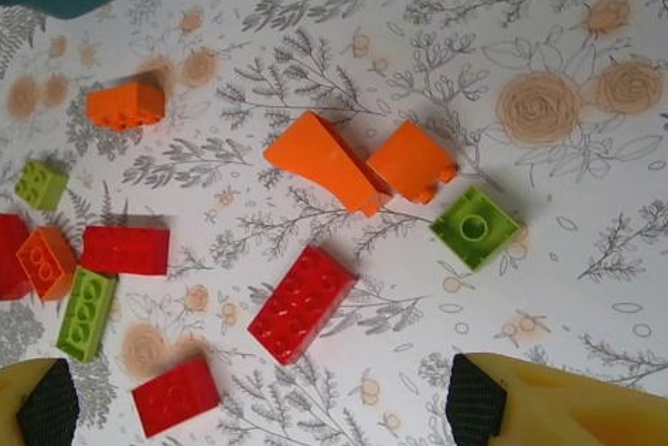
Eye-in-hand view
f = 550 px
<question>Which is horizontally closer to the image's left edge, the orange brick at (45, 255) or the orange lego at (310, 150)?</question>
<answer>the orange brick</answer>
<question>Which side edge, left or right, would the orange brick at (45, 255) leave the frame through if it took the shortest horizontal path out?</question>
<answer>left</answer>
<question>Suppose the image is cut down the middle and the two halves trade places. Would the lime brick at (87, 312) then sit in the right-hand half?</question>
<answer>yes</answer>
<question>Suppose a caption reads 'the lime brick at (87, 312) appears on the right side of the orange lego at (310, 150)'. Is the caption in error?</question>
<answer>yes</answer>
